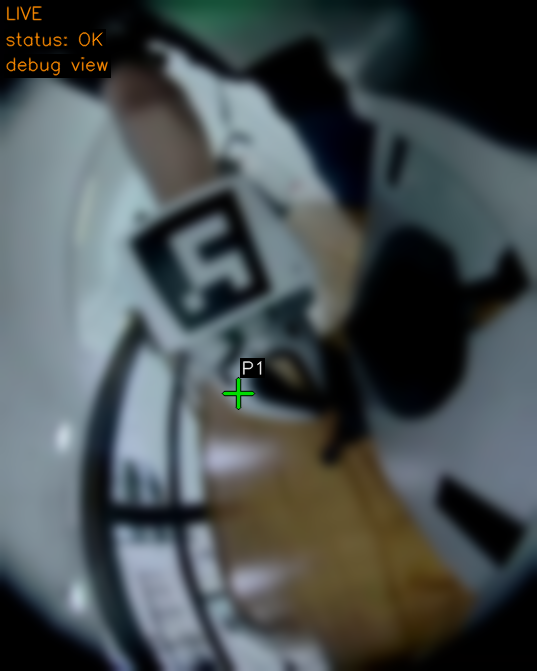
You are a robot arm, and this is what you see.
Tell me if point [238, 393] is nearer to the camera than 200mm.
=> Yep.
